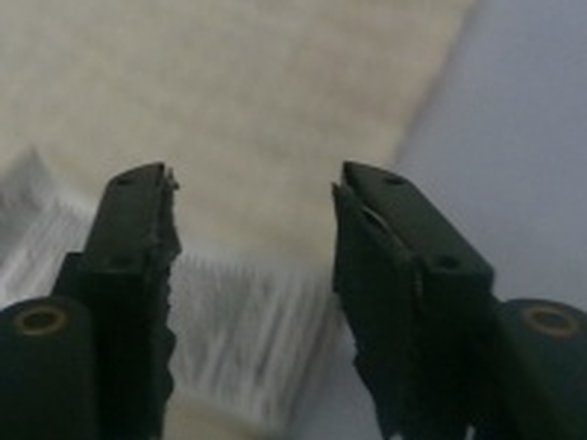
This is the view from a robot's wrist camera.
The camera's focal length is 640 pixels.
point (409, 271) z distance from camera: 77 millimeters
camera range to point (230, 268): 136 millimeters
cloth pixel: (165, 4)
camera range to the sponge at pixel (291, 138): not visible
